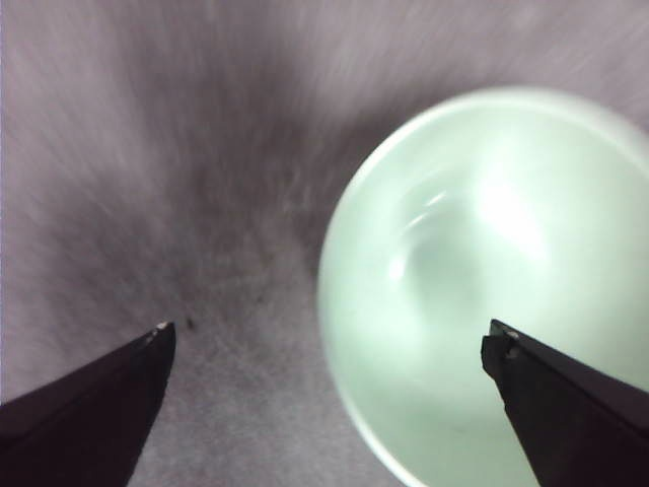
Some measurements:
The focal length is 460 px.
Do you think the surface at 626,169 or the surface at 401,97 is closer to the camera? surface at 626,169
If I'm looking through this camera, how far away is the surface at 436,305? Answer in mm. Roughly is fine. 200
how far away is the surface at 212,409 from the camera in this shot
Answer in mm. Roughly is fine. 185
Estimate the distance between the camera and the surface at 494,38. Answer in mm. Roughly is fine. 229
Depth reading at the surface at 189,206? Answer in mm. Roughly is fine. 195
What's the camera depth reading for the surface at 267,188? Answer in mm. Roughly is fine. 201
